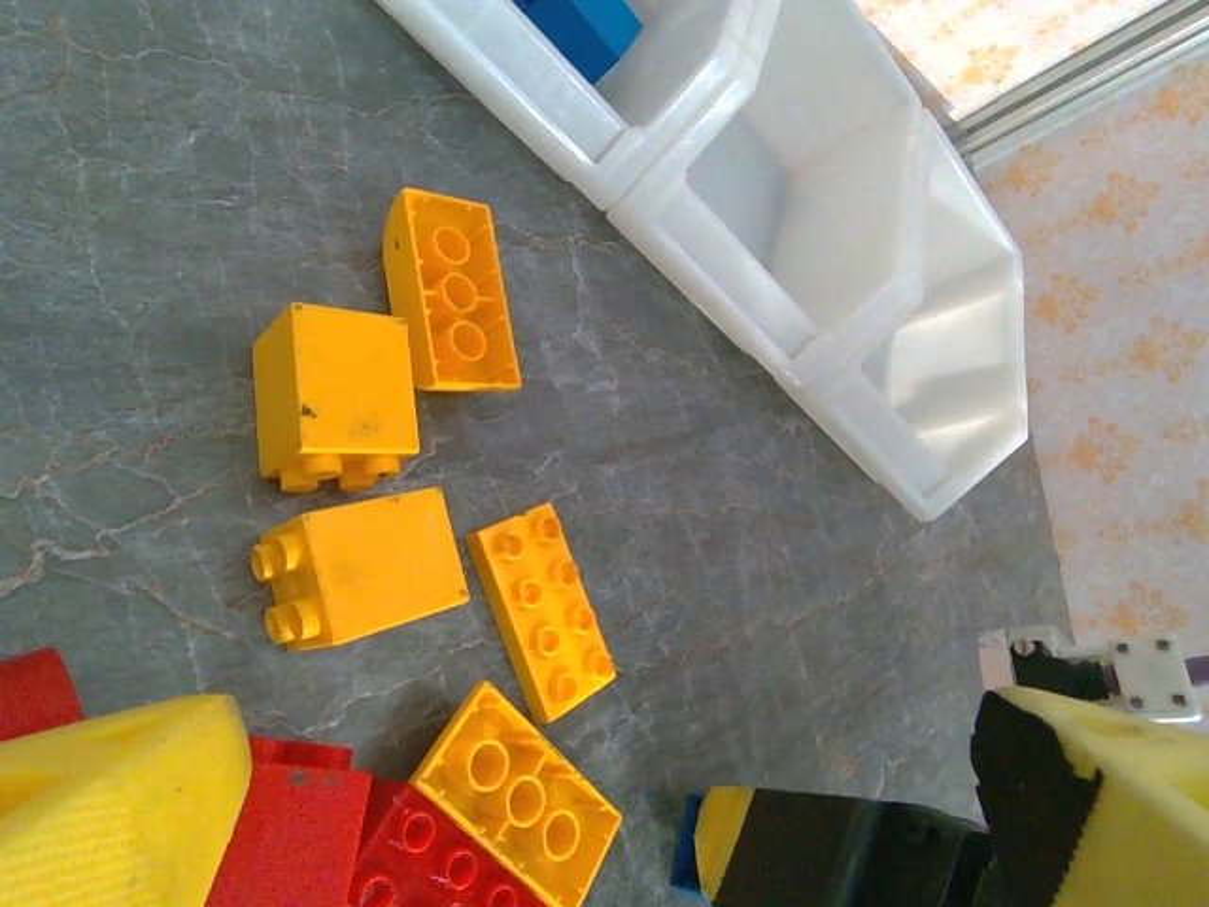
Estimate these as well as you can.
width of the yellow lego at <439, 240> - 1.4 inches
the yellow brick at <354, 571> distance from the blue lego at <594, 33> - 9.3 inches
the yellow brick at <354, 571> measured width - 1.2 inches
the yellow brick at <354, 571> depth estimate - 7.0 inches
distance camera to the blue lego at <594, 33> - 11.6 inches
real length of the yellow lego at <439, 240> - 2.5 inches
